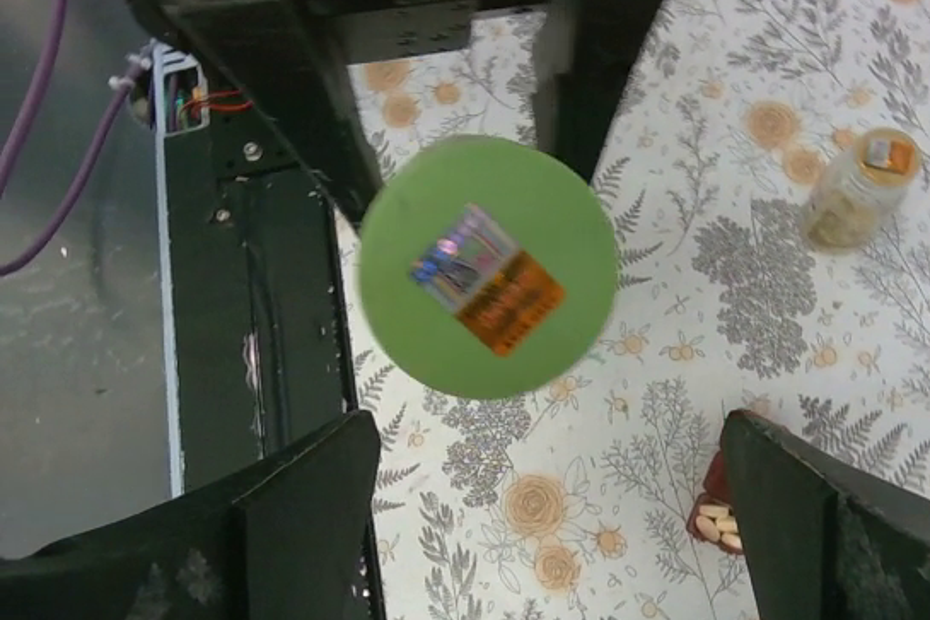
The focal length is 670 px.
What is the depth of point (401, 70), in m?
0.531
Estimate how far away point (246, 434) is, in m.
0.464
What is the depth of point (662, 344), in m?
0.463
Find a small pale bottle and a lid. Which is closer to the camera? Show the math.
Small pale bottle: at (859, 192), depth ≈ 39.3 cm
Lid: at (487, 275), depth ≈ 12.4 cm
Comparison: 12.4 < 39.3
Answer: lid
